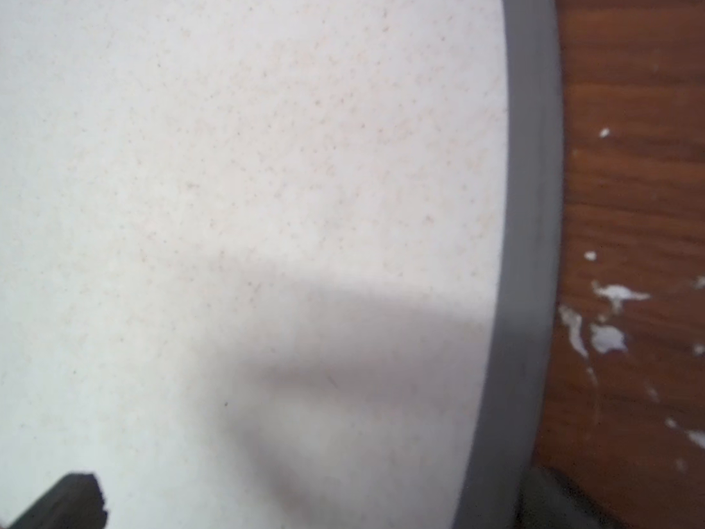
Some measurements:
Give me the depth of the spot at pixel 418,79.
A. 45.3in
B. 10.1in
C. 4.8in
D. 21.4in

C. 4.8in

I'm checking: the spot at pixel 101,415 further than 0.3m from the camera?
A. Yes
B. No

B. No

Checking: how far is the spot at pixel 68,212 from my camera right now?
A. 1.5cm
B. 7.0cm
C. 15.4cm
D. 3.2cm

C. 15.4cm

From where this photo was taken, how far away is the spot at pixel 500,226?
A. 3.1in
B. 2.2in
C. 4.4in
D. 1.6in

C. 4.4in

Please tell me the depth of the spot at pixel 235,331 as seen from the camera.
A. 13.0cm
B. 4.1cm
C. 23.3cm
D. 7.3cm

A. 13.0cm

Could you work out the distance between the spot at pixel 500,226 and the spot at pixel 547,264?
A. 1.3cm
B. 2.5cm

A. 1.3cm

